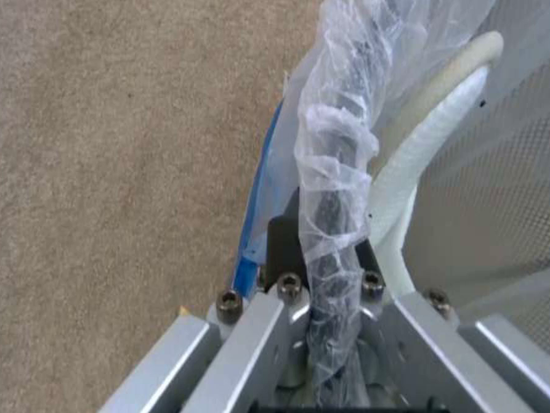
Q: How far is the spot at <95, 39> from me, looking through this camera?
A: 13.0 inches.
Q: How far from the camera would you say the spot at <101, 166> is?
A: 12.2 inches.
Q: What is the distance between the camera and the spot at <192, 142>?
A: 13.2 inches.
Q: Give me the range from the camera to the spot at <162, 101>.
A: 13.3 inches.
